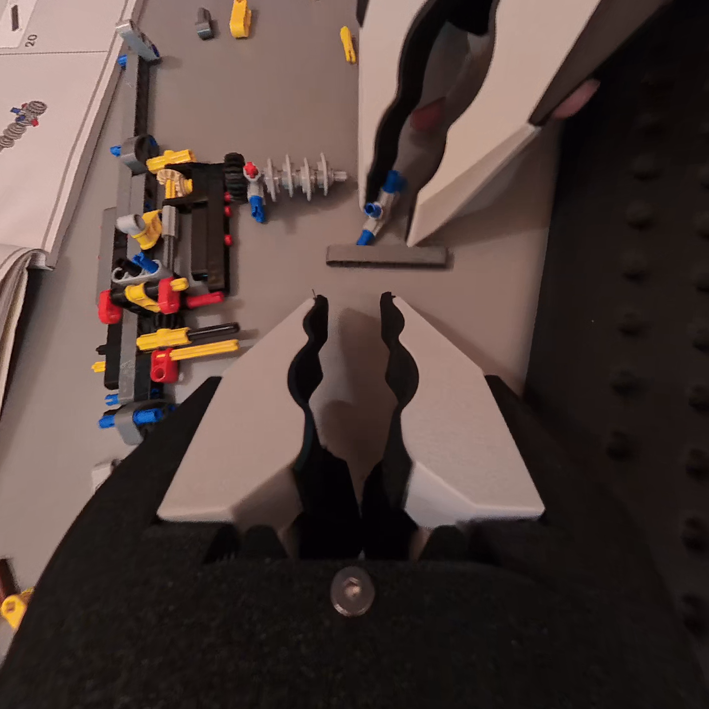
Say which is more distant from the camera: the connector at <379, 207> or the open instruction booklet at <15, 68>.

open instruction booklet

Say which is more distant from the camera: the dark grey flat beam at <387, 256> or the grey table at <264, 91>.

grey table

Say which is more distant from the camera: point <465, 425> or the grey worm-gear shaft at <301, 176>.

grey worm-gear shaft at <301, 176>

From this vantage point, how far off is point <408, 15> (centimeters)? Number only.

11.2

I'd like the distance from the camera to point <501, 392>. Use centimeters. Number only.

9.0

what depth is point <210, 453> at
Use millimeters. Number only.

75

